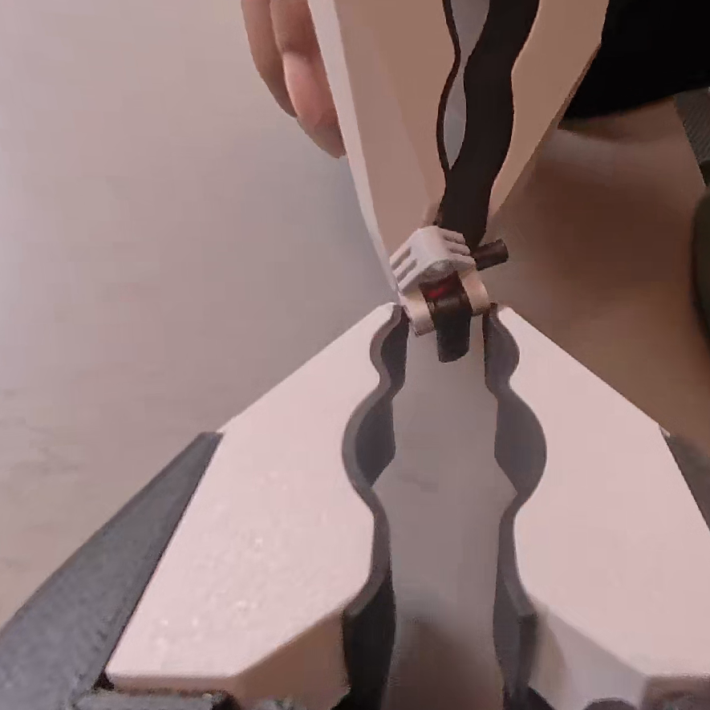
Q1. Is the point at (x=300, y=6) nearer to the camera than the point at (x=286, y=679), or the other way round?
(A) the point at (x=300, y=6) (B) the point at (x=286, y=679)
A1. B

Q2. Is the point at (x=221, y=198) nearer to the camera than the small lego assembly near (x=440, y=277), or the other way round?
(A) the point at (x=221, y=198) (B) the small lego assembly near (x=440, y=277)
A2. B

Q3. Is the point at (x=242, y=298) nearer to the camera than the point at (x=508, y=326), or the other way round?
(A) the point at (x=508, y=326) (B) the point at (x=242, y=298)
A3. A

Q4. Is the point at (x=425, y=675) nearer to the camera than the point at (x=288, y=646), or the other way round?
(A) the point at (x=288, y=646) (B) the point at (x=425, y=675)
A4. A

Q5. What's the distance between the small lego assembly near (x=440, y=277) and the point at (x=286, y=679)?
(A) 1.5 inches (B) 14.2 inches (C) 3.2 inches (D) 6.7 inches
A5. C

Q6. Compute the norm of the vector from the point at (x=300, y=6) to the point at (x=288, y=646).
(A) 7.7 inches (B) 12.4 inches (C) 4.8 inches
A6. C

